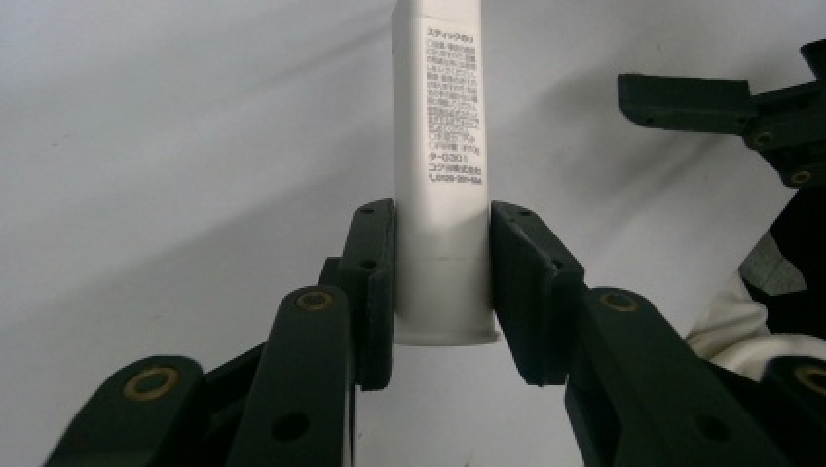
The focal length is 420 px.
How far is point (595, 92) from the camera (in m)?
0.200
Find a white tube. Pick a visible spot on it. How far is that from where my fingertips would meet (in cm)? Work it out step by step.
Where the fingertips would meet: pixel (450, 241), depth ≈ 11.2 cm
White tube: pixel (443, 255), depth ≈ 9.6 cm
Ahead = object depth − fingertip depth = 9.6 − 11.2 = -1.6 cm
Right of the fingertips ≈ -0.3 cm
Down from the fingertips ≈ 0.3 cm
Distance = √(ahead² + right² + down²) = √((-1.6)² + (-0.3)² + 0.3²) = 1.7 cm
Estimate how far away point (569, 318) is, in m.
0.076
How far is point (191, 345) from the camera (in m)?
0.120
